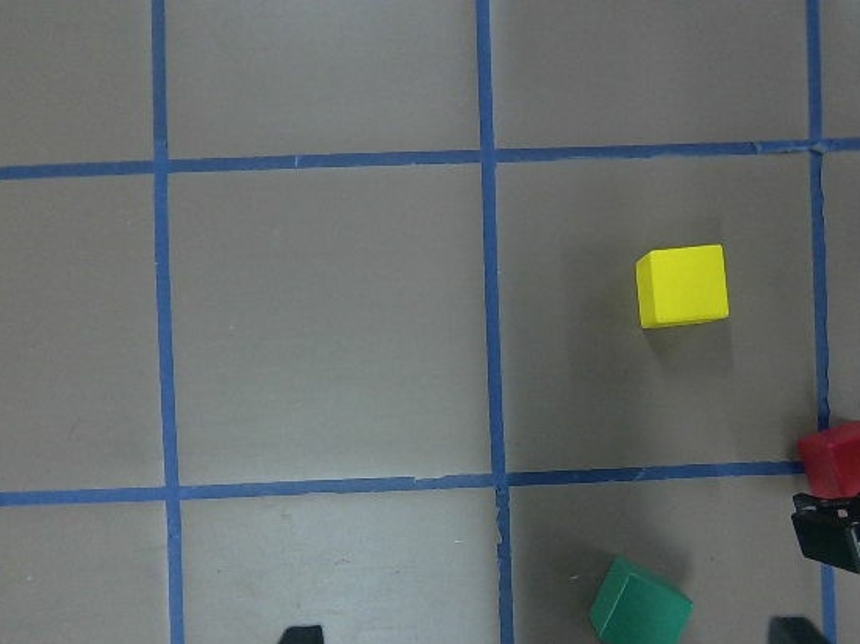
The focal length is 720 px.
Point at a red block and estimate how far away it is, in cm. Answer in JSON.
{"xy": [857, 457], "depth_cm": 48.7}
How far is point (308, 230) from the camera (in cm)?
53.1
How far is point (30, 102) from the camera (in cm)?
52.7
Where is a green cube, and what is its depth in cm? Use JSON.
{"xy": [641, 613], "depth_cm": 48.3}
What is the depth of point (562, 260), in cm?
53.4
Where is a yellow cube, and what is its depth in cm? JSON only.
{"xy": [679, 280], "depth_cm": 48.5}
